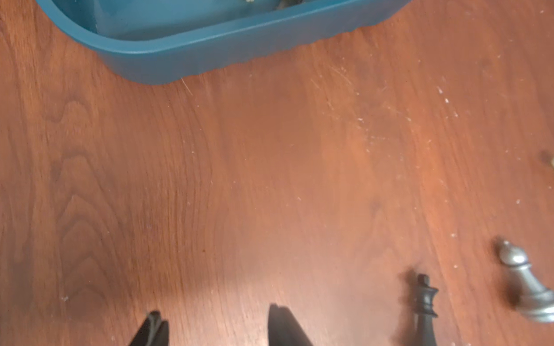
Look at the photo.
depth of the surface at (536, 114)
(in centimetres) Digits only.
25.0

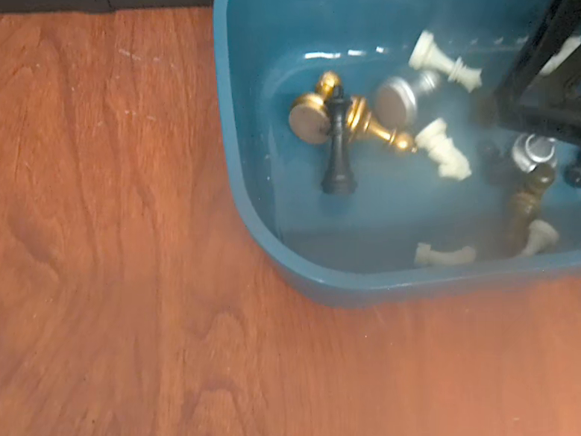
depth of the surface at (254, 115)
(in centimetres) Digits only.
26.8

